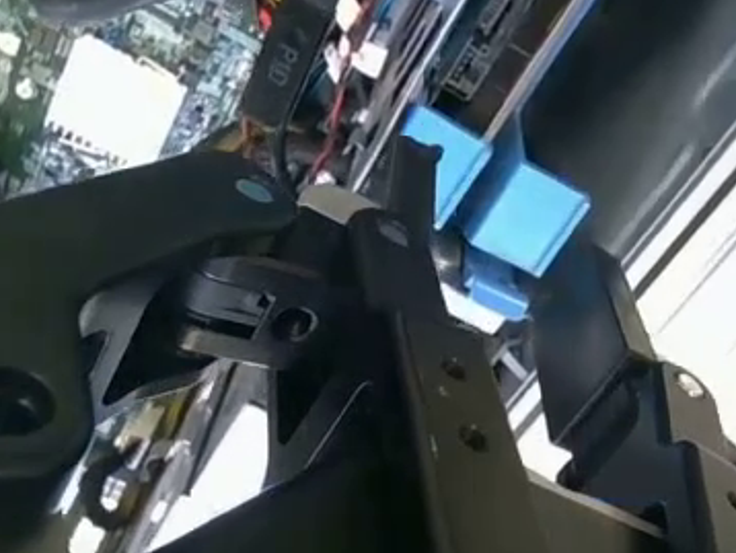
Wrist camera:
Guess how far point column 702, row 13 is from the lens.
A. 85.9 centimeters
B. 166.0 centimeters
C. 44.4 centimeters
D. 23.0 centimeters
D
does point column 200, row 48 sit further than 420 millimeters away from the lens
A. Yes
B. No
B
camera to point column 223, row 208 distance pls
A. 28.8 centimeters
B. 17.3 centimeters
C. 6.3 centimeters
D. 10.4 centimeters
D
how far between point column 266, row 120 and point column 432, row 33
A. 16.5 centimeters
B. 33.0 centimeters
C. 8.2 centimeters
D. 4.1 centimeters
C
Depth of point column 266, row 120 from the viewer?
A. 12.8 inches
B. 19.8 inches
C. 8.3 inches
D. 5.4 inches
D
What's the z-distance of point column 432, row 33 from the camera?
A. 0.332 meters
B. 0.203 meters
B
